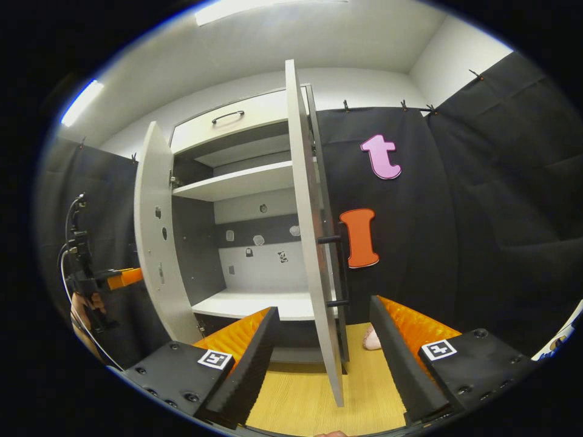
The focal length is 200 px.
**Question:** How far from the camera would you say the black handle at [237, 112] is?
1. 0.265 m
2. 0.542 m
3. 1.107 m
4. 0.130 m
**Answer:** 2

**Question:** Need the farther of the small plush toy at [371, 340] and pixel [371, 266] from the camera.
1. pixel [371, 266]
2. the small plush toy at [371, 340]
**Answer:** 1

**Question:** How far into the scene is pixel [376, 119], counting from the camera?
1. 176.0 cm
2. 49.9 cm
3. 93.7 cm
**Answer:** 3

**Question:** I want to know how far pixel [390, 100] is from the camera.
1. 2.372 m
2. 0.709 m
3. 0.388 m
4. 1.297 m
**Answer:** 4

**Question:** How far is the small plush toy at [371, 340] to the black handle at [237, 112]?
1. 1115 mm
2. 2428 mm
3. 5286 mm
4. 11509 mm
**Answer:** 1

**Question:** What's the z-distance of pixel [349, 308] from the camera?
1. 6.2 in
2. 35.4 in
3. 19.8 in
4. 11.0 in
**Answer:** 2

